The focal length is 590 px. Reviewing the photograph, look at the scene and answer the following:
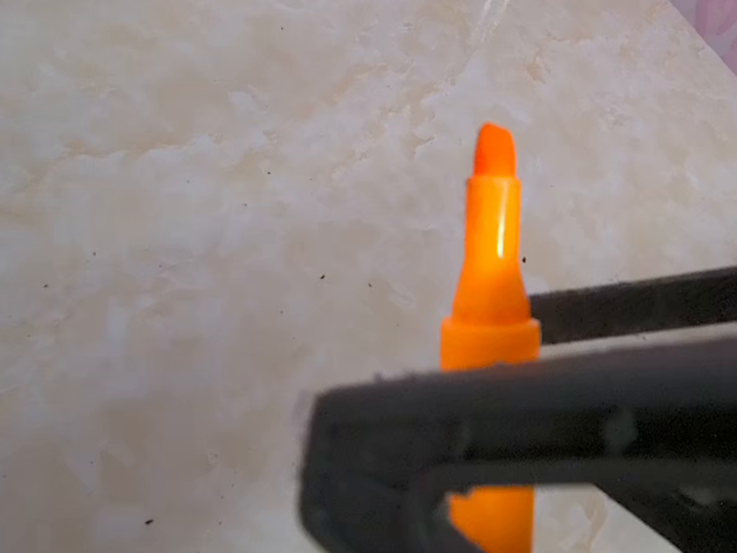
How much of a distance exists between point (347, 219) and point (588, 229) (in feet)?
0.527

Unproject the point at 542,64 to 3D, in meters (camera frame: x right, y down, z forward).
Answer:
(0.138, -0.155, 0.454)

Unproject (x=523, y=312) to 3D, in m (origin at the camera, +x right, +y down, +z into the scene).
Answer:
(0.023, 0.005, 0.083)

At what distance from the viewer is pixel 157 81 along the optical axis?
0.352 meters

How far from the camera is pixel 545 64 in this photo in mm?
456

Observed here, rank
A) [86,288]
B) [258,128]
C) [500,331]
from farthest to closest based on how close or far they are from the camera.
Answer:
1. [258,128]
2. [86,288]
3. [500,331]

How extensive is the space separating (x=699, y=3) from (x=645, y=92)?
0.217 m

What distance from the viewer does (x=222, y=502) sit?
0.245m

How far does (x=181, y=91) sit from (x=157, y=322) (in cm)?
13.4

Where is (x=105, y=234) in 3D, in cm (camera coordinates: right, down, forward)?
(-11.6, -1.7, 29.8)

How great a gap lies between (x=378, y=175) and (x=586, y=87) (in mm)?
212

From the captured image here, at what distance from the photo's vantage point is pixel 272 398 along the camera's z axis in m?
0.272

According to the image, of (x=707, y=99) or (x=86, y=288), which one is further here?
(x=707, y=99)

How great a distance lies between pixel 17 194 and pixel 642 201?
0.366 m

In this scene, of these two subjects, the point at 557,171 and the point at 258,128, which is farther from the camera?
the point at 557,171

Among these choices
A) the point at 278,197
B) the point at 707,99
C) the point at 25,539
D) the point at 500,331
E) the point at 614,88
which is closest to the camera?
the point at 500,331

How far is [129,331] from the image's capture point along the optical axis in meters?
0.275

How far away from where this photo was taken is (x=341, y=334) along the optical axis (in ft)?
0.969

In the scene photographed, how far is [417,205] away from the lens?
1.145 ft

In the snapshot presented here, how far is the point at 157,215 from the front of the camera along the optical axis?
0.309 meters

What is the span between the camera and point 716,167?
445 mm

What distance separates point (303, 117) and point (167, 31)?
3.44 inches

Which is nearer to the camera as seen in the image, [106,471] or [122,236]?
[106,471]
